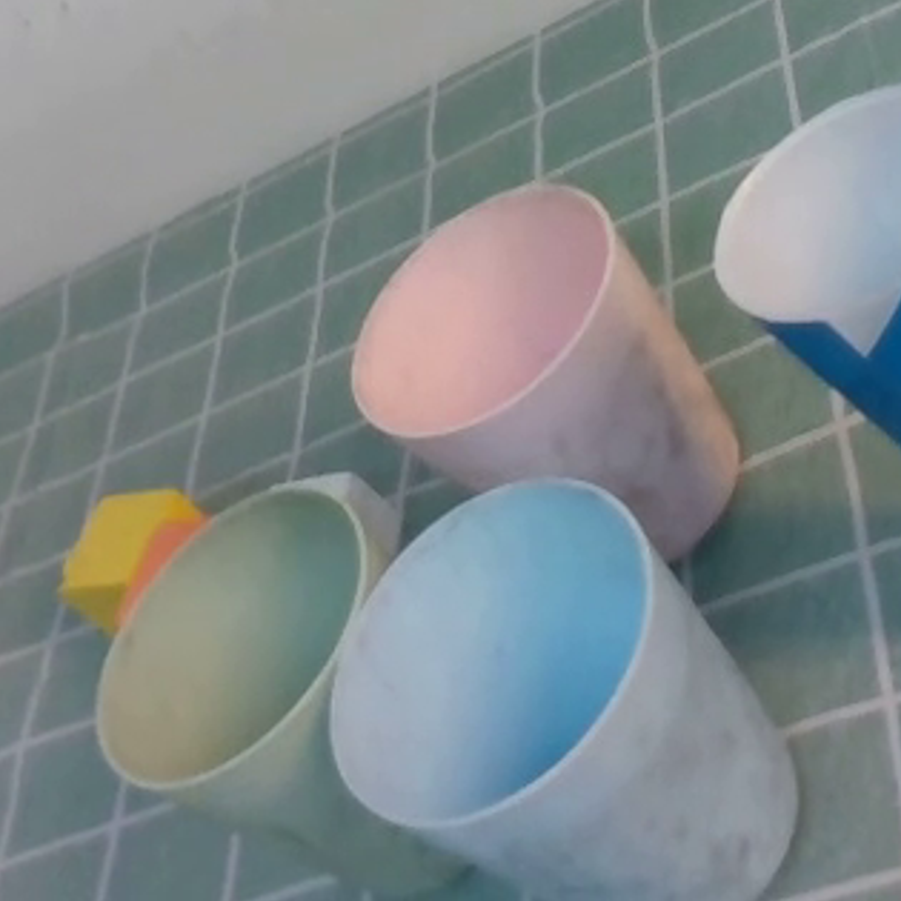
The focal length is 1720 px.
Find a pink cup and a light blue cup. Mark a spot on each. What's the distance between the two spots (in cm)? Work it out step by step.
Pink cup: at (522, 350), depth ≈ 44.8 cm
Light blue cup: at (542, 707), depth ≈ 38.7 cm
Difference in the image plane ≈ 7.6 cm
Depth difference = 44.8 - 38.7 = 6.1 cm
Distance = √(difference in the image plane² + depth difference²) = √(7.6² + 6.1²) = 9.7 cm
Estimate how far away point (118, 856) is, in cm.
47.1
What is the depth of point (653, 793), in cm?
33.8
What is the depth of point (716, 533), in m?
0.431
